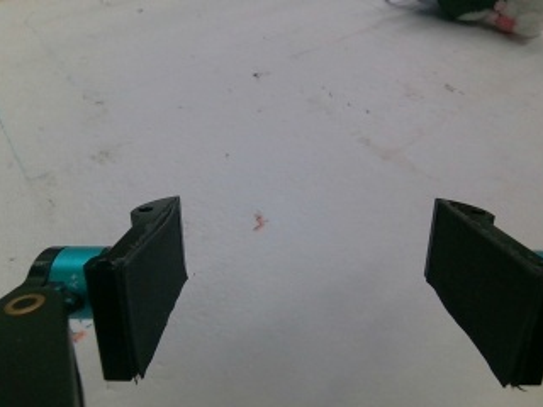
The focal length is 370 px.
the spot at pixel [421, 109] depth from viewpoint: 27.2 centimeters
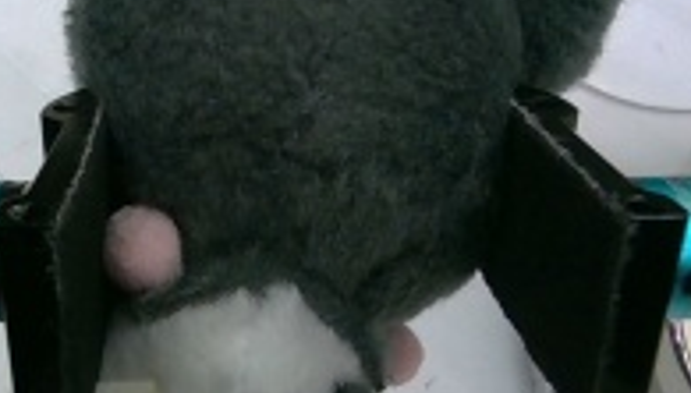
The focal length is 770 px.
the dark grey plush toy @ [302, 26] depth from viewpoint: 8.4 centimeters
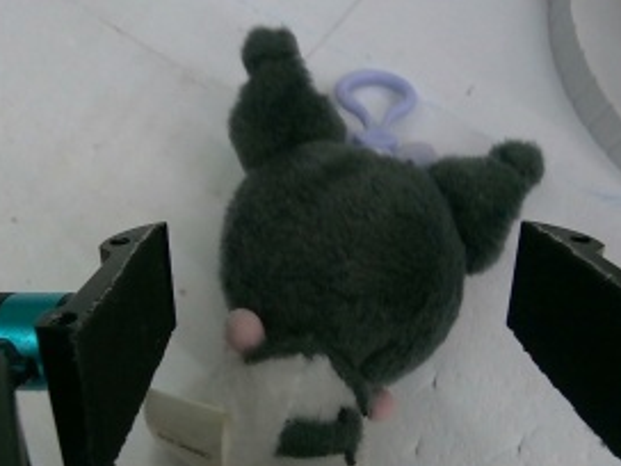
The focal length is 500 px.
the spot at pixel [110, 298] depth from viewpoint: 7.3 centimeters
